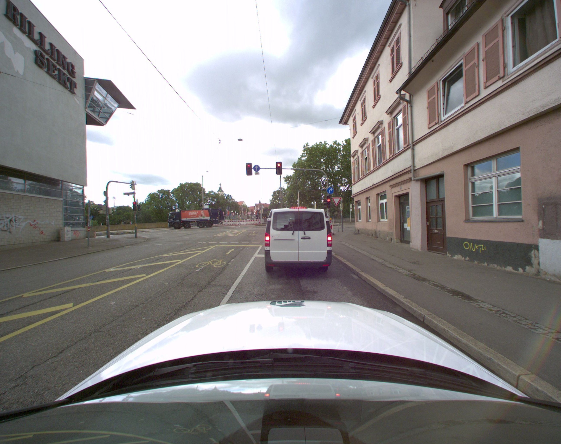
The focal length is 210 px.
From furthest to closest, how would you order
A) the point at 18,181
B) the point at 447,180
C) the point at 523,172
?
the point at 18,181
the point at 447,180
the point at 523,172

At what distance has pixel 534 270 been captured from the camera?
4.96m

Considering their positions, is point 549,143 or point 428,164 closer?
point 549,143

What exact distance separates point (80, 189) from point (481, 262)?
27.5m

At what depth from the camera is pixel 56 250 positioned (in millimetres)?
12055

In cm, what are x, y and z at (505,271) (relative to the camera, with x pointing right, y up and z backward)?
(565, -128, -536)

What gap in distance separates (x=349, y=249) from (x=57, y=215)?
858 inches

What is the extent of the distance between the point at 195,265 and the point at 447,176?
935 centimetres

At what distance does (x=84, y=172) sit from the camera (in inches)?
707

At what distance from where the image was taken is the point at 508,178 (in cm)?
564

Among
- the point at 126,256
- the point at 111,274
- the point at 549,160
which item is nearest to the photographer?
the point at 549,160

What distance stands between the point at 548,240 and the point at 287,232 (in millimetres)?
5873

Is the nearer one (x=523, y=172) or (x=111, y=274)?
(x=523, y=172)

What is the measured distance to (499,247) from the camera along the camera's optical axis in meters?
5.75

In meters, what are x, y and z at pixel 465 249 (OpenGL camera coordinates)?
(5.90, -0.94, -6.86)

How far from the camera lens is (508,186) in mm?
5667

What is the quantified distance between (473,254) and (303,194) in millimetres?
38694

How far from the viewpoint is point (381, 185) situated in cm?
1301

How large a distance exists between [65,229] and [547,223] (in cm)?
2596

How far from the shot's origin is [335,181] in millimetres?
42239

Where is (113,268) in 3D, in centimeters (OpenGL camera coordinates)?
(-564, -154, -691)

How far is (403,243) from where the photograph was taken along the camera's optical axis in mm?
10698

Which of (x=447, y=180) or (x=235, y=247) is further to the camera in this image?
(x=235, y=247)
